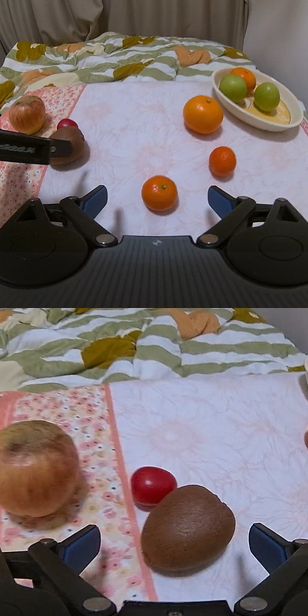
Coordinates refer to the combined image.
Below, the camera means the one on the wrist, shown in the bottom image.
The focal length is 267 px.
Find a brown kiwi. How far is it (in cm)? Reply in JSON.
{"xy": [188, 527], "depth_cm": 15.7}
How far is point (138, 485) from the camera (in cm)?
18.8
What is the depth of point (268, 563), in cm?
12.1
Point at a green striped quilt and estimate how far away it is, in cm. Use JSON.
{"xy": [104, 338], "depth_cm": 70.7}
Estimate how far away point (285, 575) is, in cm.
7.6
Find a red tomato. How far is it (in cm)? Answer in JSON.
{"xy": [153, 484], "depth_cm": 18.8}
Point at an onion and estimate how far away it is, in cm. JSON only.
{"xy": [31, 468], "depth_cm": 14.1}
